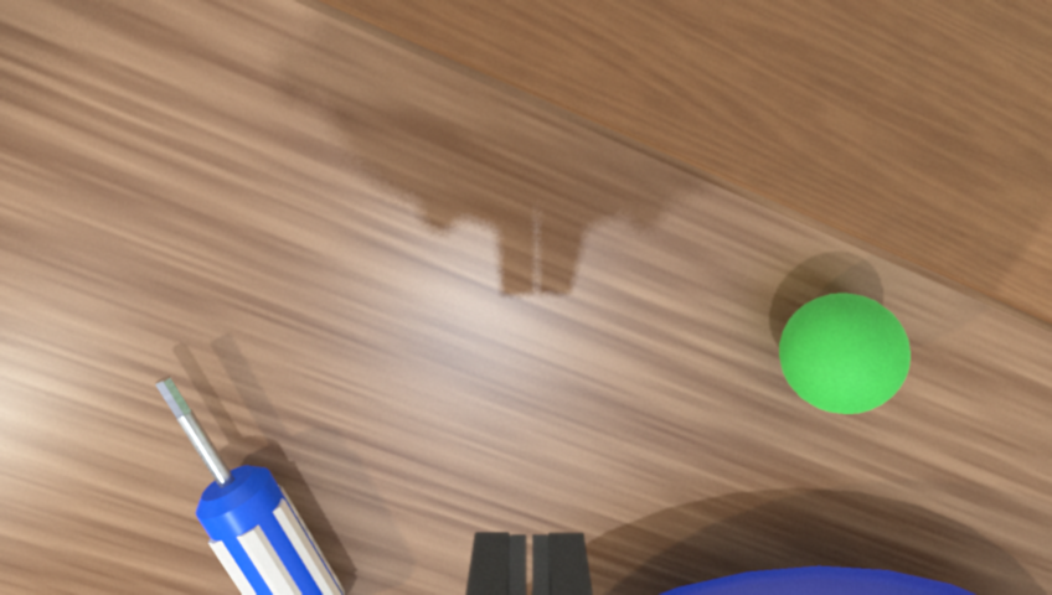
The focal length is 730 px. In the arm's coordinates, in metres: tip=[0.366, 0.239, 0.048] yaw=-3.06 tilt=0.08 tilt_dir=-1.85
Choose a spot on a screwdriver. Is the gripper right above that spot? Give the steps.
Screwdriver: pixel (252, 521)
Where the gripper would land: (520, 367)
Error right in the image ≈ -0.067 m
Error up in the image ≈ -0.031 m
Image right, in the arm's axes = (cos(yaw), sin(yaw)) = (cos(-3.06), sin(-3.06)) = (-0.997, -0.082)
Image up, in the arm's axes = (-sin(yaw), cos(yaw)) = (0.082, -0.997)
Move = error right × image right + error up × image up = -0.067 × (-0.997, -0.082) + (-0.031) × (0.082, -0.997) = (0.064, 0.036) m
Goal = tip + move = (0.366, 0.239) + (0.064, 0.036) = (0.430, 0.275) m
Length of the move = √(0.064² + 0.036²) = 0.073 m
Lined up (within 0.02 m)? 0.073 ≥ 0.02, so no
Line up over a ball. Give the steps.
Ball: pixel (845, 353)
Where the gripper would land: (520, 367)
Error right in the image ≈ 0.070 m
Error up in the image ≈ 0.015 m
Image right, in the arm's axes = (cos(yaw), sin(yaw)) = (cos(-3.06), sin(-3.06)) = (-0.997, -0.082)
Image up, in the arm's axes = (-sin(yaw), cos(yaw)) = (0.082, -0.997)
Move = error right × image right + error up × image up = 0.070 × (-0.997, -0.082) + 0.015 × (0.082, -0.997) = (-0.069, -0.021) m
Goal = tip + move = (0.366, 0.239) + (-0.069, -0.021) = (0.297, 0.218) m
Length of the move = √((-0.069)² + (-0.021)²) = 0.072 m
Lined up to begin with (within 0.02 m)? 0.072 ≥ 0.02, so no
